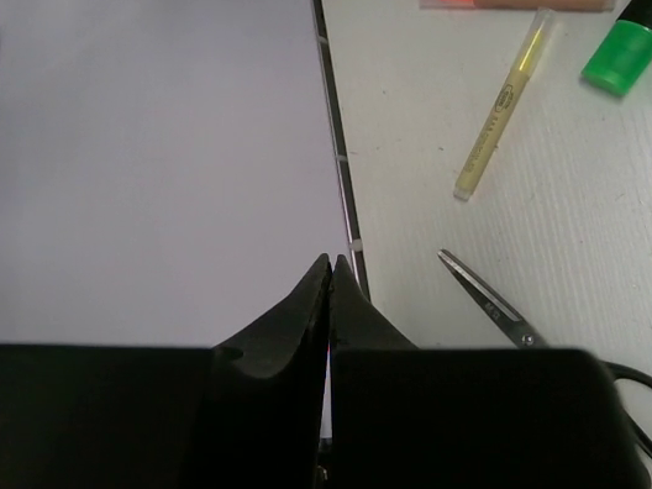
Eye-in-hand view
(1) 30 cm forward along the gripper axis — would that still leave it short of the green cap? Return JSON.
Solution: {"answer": false}
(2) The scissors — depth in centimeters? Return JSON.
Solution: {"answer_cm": 27.5}
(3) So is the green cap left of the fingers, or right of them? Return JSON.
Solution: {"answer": "right"}
